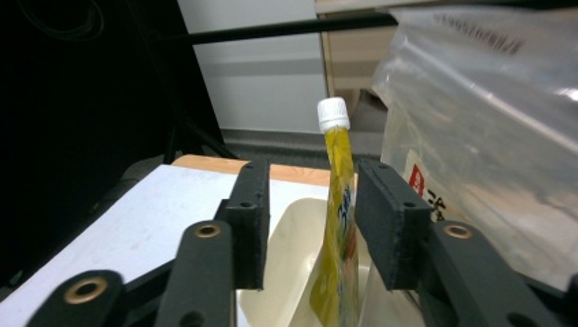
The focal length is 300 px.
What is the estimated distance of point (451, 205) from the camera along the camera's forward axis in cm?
15.5

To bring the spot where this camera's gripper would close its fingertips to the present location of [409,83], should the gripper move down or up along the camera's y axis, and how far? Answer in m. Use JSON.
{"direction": "up", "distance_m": 0.050}

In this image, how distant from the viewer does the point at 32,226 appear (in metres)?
1.198

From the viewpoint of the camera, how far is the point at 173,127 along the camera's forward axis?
151.5 centimetres

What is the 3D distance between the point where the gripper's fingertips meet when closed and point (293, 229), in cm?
21.1

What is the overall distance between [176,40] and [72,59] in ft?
1.356

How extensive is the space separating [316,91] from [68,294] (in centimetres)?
147.8

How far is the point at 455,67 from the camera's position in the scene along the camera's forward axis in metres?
0.138

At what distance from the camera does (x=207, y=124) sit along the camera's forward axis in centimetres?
156.1

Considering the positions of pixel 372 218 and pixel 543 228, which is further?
pixel 543 228

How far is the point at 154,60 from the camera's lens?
131.7cm

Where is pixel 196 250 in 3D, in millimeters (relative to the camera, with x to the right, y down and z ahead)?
(-19, 18, 62)

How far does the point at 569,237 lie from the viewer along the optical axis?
4.42 inches

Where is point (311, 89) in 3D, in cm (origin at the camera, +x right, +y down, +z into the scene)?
(11.6, -36.7, 146.8)

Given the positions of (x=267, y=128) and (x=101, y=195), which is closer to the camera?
(x=101, y=195)

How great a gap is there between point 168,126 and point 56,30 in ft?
1.906

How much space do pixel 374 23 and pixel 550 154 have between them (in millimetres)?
909

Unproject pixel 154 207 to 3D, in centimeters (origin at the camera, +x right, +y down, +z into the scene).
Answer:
(-22.3, 7.5, 49.3)

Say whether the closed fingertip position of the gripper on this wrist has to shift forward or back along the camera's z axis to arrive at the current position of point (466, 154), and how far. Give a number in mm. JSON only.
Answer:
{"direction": "forward", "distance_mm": 28}

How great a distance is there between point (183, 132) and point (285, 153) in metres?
0.553

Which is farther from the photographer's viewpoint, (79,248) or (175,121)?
(175,121)

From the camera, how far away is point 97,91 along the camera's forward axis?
4.241ft

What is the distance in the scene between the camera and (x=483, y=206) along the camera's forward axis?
13.8cm

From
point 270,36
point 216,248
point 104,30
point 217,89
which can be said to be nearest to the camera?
point 216,248

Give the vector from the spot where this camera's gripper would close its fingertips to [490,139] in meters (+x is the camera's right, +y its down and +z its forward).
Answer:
(0.080, -0.017, 0.016)

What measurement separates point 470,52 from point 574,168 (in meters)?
0.062

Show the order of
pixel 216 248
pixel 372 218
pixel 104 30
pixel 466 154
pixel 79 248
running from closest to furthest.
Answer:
pixel 216 248
pixel 372 218
pixel 466 154
pixel 79 248
pixel 104 30
